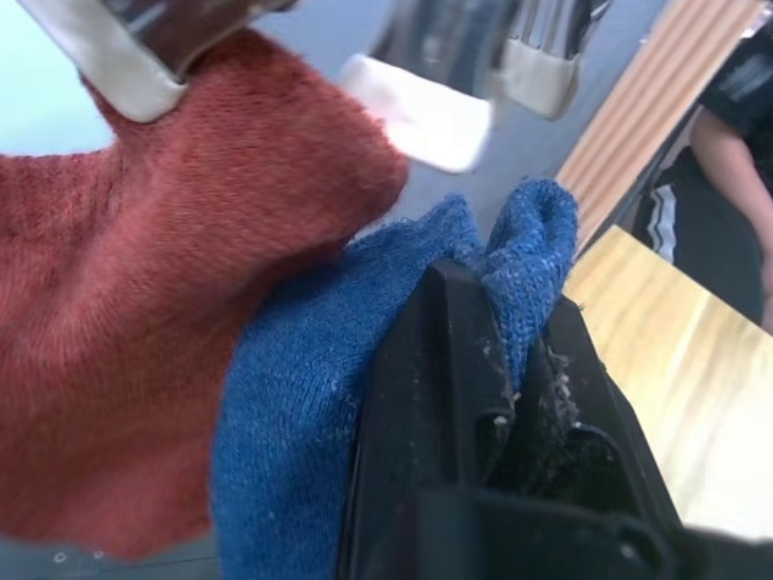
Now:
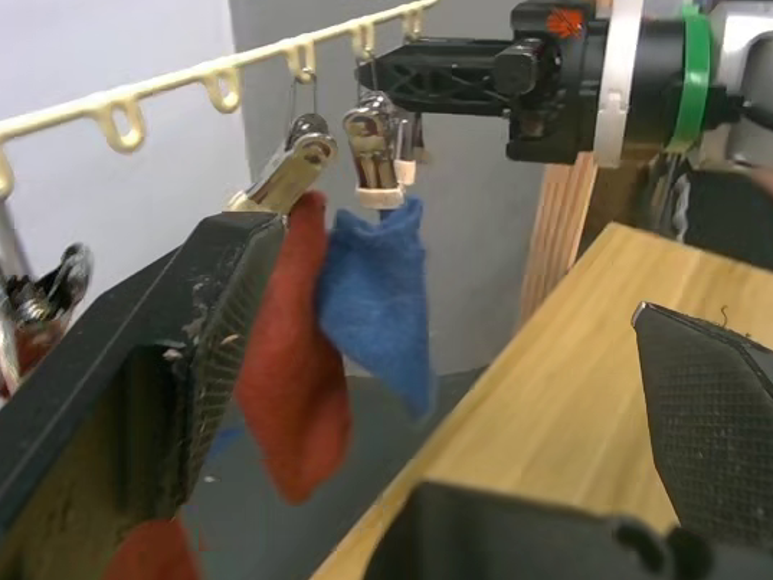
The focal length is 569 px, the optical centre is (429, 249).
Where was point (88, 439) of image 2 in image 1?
on the gripper
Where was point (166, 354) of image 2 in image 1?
on the gripper
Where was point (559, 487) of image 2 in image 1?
out of view
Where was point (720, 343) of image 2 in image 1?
on the gripper
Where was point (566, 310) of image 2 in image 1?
hidden
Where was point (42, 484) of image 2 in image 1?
on the gripper
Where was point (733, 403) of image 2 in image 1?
on the gripper
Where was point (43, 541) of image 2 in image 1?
on the gripper
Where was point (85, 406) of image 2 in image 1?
on the gripper
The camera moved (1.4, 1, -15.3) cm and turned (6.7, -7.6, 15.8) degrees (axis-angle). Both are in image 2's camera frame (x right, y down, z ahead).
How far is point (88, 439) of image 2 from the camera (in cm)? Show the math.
In image 1: it moves with the camera, so can't triangulate
Depth ≈ 5.7 cm
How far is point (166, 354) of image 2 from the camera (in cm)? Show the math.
In image 1: it moves with the camera, so can't triangulate
Depth ≈ 6.2 cm
